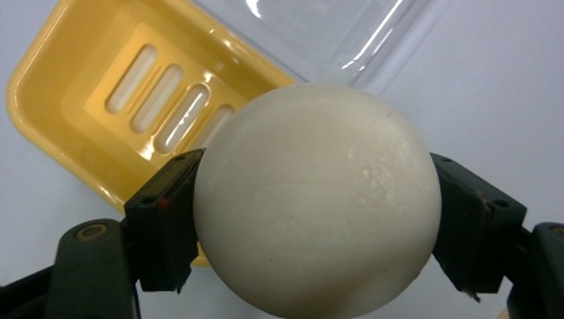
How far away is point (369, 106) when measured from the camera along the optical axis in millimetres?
71

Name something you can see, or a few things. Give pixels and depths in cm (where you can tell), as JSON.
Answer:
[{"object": "smooth cream-white ball", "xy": [318, 202], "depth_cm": 6.7}, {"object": "clear plastic lid", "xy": [319, 33]}, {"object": "yellow soap dish", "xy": [73, 85], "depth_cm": 14.5}]

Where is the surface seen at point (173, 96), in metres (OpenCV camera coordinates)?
(-0.057, -0.033, 0.152)

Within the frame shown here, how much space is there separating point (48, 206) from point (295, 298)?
0.178 m

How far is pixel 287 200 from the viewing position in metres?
0.067

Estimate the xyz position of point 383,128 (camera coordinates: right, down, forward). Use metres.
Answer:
(0.024, -0.007, 0.068)

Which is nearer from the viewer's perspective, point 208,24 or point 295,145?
point 295,145

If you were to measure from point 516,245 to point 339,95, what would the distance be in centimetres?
5.4

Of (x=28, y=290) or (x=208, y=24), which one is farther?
(x=208, y=24)

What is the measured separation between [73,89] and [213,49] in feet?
0.250

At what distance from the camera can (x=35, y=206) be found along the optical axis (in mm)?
174

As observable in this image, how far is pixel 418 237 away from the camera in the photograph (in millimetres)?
69

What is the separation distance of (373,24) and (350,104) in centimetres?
10.3

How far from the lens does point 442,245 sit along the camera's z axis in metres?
0.078

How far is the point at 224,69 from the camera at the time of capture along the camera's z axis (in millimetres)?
144

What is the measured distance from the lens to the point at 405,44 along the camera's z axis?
150 mm

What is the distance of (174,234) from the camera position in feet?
0.231
